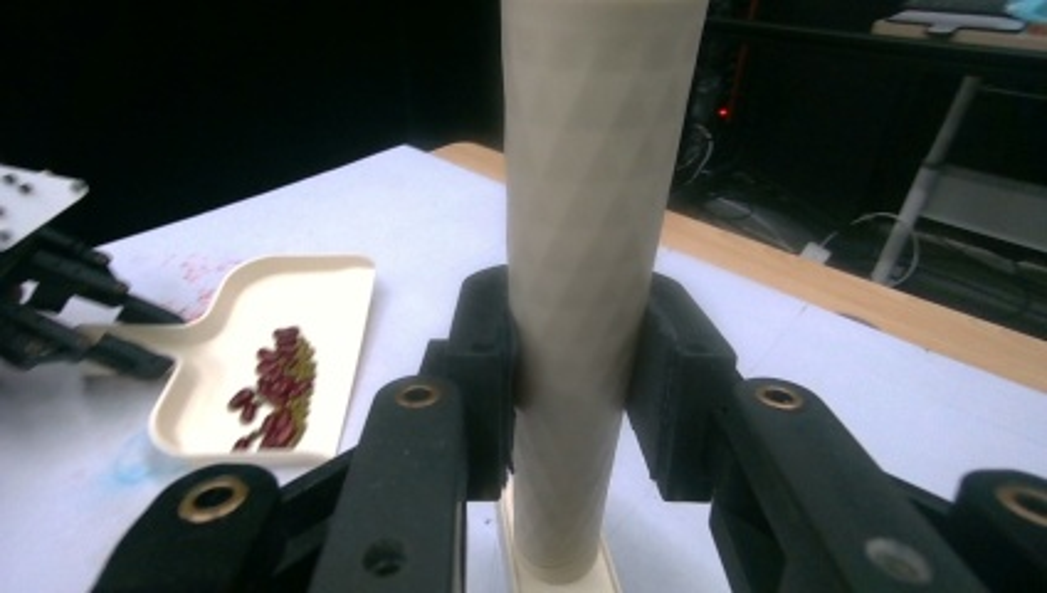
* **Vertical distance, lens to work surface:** 250 mm
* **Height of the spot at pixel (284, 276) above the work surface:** 18 mm
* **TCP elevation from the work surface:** 178 mm
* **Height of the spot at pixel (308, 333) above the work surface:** 0 mm
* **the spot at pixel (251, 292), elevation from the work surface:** 16 mm
